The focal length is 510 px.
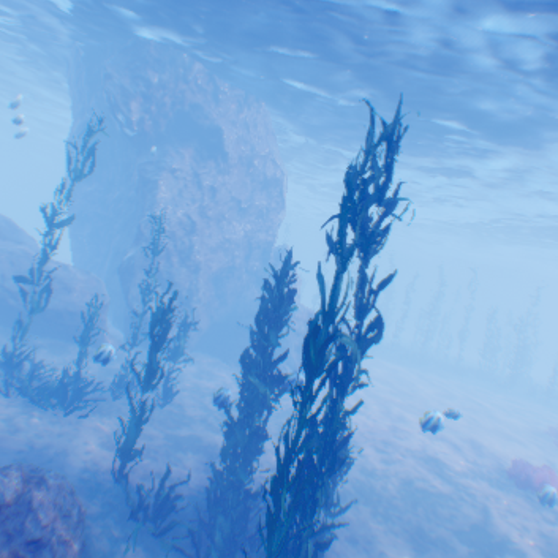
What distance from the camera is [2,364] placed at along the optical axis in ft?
49.5

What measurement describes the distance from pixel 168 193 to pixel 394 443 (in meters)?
12.9

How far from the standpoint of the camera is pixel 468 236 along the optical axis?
53438 mm

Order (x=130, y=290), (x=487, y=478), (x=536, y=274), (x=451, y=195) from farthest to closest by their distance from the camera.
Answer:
(x=536, y=274) > (x=451, y=195) > (x=130, y=290) > (x=487, y=478)

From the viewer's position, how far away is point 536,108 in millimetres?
17583

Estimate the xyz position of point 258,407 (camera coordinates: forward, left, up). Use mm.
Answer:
(10278, 385, -2411)

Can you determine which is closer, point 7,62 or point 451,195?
point 7,62

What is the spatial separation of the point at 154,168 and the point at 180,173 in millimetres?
1133

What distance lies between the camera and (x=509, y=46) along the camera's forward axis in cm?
1390

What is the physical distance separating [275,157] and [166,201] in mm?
7373

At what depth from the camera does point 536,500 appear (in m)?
15.9

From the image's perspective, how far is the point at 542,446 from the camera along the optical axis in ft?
76.1

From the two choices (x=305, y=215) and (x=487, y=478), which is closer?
(x=487, y=478)

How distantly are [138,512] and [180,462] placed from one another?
2.19 metres

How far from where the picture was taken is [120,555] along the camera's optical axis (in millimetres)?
9426

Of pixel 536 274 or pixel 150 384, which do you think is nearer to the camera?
pixel 150 384

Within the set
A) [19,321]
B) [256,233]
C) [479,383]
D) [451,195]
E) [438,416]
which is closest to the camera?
[438,416]

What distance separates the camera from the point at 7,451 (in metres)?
10.7

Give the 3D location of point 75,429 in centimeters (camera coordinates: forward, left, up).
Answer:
(1255, 477, -341)

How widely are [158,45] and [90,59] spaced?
486 cm

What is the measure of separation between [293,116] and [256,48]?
25.9 feet

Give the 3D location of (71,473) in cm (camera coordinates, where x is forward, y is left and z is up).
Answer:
(1067, 407, -373)

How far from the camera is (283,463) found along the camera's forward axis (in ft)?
25.0
